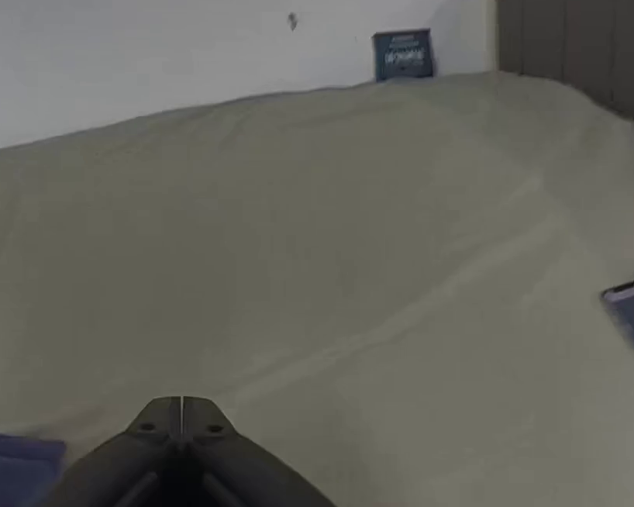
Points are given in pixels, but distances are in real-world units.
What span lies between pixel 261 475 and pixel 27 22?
1.320m

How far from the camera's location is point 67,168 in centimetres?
79.8

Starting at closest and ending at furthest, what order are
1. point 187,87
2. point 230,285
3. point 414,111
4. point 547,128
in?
point 230,285
point 547,128
point 414,111
point 187,87

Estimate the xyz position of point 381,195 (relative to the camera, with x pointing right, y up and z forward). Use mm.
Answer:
(91, 77, 610)

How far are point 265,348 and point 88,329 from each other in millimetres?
185

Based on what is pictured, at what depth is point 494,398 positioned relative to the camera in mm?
342

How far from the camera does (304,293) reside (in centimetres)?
45.2

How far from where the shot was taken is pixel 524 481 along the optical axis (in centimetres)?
28.0

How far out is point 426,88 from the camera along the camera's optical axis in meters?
1.044

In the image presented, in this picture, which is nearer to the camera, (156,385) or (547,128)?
(156,385)

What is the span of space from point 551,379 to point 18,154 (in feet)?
3.838

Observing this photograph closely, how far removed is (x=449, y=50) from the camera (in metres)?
1.203

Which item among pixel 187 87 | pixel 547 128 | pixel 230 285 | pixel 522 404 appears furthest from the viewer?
pixel 187 87

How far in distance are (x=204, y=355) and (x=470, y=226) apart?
350mm

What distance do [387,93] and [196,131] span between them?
0.476 meters

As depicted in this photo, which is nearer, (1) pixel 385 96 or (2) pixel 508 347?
(2) pixel 508 347

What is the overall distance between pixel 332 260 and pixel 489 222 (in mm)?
210

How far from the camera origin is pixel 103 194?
674 millimetres

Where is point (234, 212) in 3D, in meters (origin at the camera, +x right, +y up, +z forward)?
(-0.112, 0.056, 0.595)

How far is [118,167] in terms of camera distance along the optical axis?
77.3 centimetres

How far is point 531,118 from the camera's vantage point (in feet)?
2.676

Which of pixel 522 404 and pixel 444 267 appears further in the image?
pixel 444 267

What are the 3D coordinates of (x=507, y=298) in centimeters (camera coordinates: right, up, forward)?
(19.6, -4.8, 43.3)
